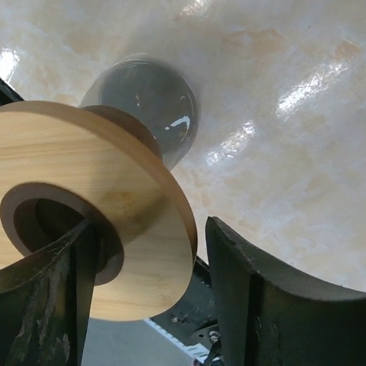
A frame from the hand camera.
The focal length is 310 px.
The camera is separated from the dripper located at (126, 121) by 16.3 centimeters.
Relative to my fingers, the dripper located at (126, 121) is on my left.
